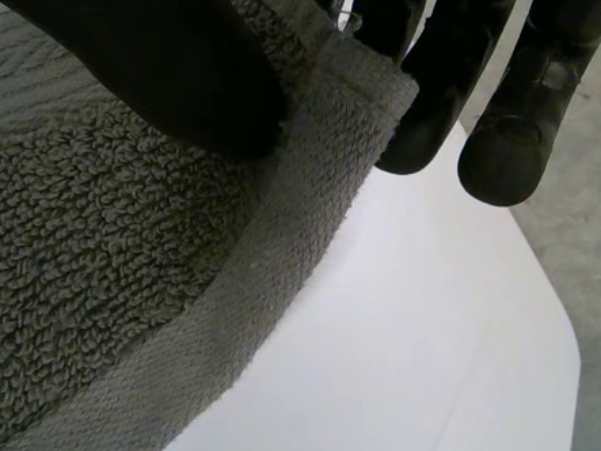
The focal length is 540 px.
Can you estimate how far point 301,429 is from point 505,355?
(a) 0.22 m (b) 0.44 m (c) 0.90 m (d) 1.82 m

a

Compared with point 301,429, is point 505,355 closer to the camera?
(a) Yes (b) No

b

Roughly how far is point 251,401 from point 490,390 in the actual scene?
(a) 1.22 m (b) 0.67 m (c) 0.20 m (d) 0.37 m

c

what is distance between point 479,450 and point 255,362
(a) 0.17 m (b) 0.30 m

a

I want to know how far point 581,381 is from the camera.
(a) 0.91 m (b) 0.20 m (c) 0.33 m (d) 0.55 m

d

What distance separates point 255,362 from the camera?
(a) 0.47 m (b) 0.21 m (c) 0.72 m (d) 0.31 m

b

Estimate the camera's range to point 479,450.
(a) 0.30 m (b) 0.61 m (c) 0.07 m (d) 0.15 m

a

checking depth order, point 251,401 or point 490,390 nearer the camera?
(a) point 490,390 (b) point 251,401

b

